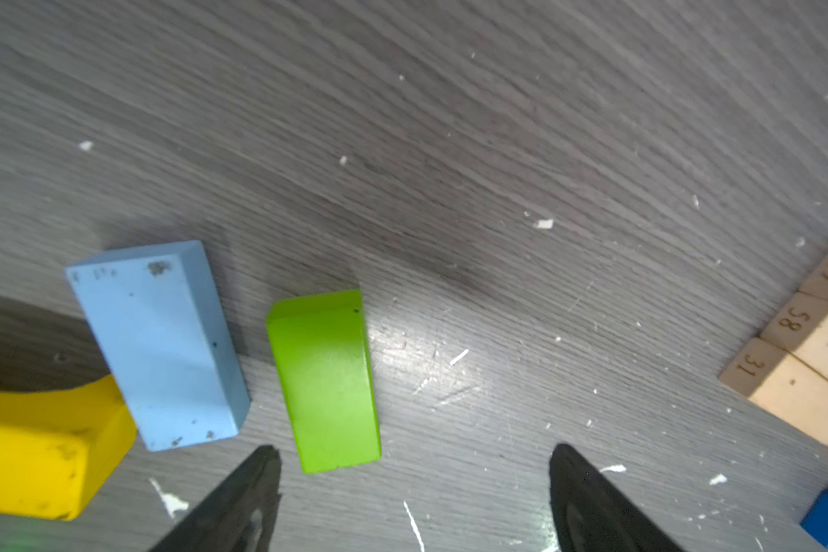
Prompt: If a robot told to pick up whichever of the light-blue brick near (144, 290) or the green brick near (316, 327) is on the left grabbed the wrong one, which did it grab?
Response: the green brick

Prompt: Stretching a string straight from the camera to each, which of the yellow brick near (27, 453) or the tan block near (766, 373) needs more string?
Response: the tan block

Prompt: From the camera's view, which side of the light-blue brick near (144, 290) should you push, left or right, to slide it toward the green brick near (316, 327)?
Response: left

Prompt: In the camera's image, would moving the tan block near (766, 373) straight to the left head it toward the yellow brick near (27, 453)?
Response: yes

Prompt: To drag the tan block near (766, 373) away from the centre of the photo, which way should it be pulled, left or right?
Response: right

